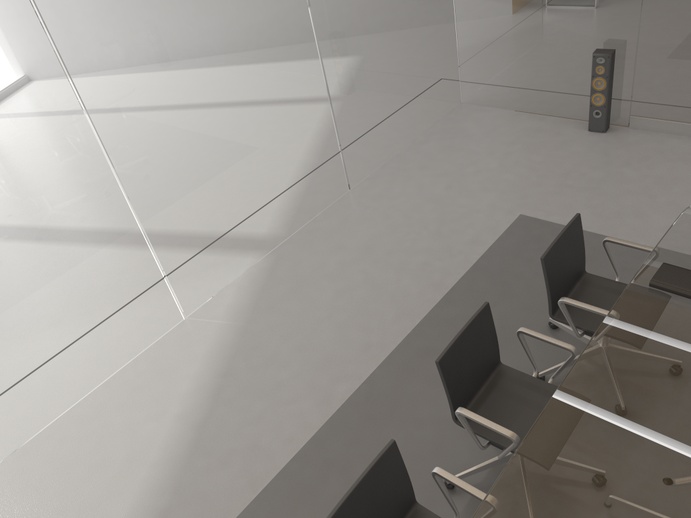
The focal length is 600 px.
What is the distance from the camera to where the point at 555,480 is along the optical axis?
6.81 feet

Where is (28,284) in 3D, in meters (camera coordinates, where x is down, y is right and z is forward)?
(0.14, -1.81, 3.42)

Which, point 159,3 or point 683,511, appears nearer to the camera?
point 683,511

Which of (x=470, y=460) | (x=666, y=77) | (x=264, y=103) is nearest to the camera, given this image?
(x=470, y=460)

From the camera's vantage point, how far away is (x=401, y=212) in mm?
4898

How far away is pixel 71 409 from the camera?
151 inches

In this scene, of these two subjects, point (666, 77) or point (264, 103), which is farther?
point (666, 77)

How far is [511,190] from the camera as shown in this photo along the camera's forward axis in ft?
15.9

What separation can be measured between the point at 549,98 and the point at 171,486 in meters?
4.62

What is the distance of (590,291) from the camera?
318 centimetres

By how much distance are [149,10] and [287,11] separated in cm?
110

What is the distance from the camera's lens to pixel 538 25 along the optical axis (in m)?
5.29

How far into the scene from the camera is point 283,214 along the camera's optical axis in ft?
15.7

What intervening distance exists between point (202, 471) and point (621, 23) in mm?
4571

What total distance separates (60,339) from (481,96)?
4.52 meters

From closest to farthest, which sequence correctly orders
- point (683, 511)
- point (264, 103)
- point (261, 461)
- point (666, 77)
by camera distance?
point (683, 511) → point (261, 461) → point (264, 103) → point (666, 77)

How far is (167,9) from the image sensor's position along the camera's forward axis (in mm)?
3577

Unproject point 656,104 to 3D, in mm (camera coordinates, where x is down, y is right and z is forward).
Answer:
(-1295, 2598, 5004)

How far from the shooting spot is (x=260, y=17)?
13.4ft

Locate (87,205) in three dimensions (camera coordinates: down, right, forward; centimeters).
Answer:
(-32, -153, 355)

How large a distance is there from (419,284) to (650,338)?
183 centimetres

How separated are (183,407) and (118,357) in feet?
2.23
